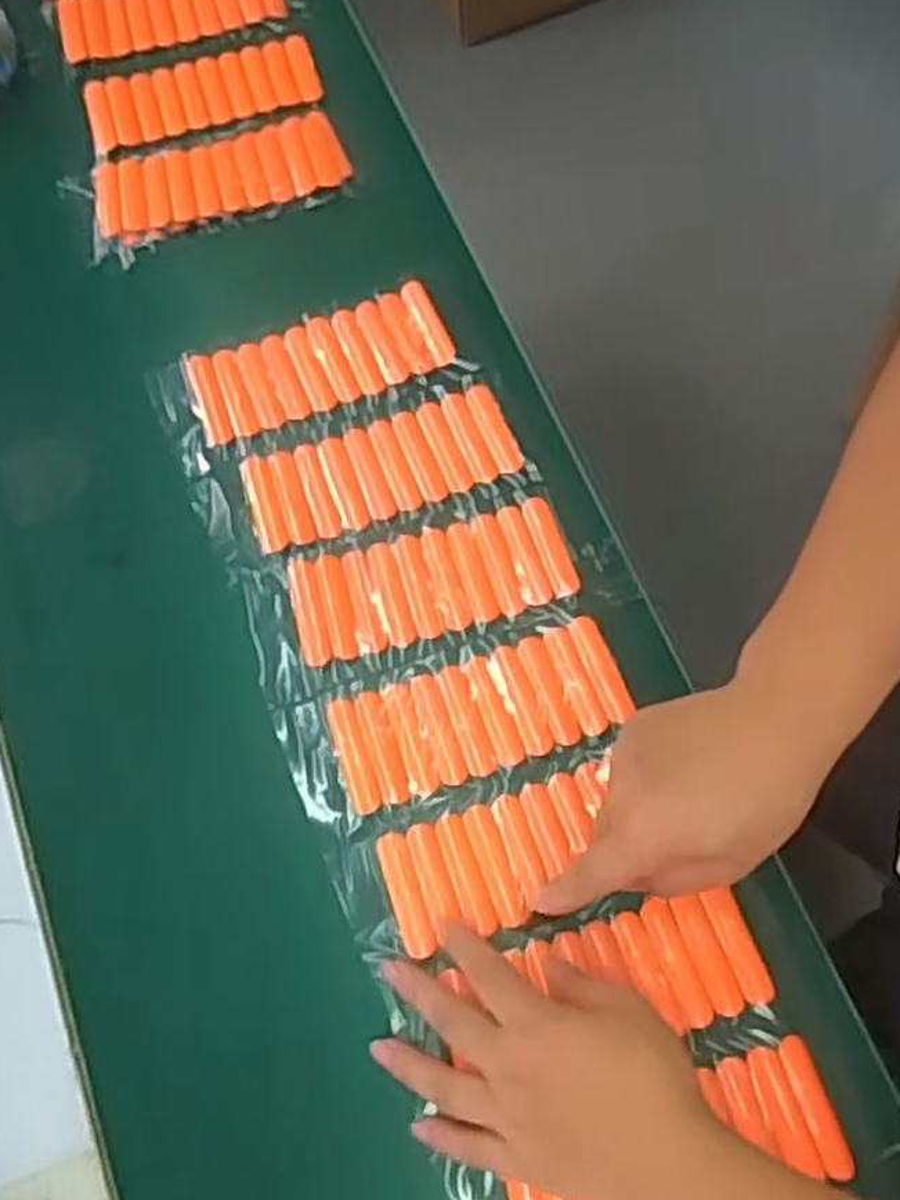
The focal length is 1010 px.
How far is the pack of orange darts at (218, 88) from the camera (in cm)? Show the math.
Endpoints: (87, 123), (318, 70)
Actual span ~ 16.3 cm
Span in pixels = sqrt((318 - 87)**2 + (123 - 70)**2) = 237 px
Depth = focal length * actual span / span in pixels = 1010 * 16.3 / 237 = 69.5 cm
